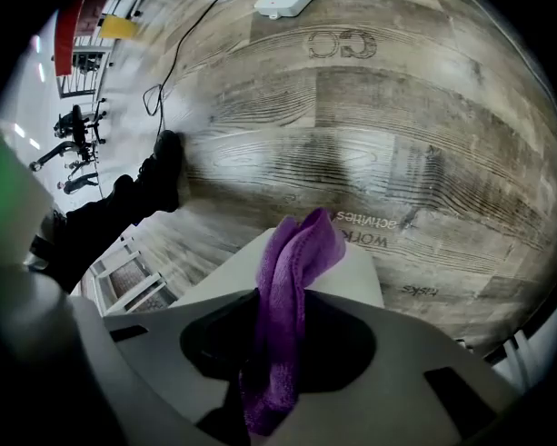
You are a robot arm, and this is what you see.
### Next, the distance between the surface at (336, 209) and the purple fleecy cloth near (289, 262).
roughly 6.4 inches

### Which object lies further away from the lens, the purple fleecy cloth near (289, 262) or the surface at (170, 243)?
the surface at (170, 243)

### camera to the surface at (353, 125) distance pls
roughly 6.3 inches

### Is distance camera to the surface at (384, 137) smaller than 10 inches?
yes

### Which is nearer to us in this shot, the surface at (303, 131) or the surface at (233, 117)?
the surface at (303, 131)

### How far does the surface at (336, 209) lie from the point of view of this shot?
roughly 8.7 inches

### At what distance from the camera does the surface at (214, 132) appear?
roughly 10.1 inches

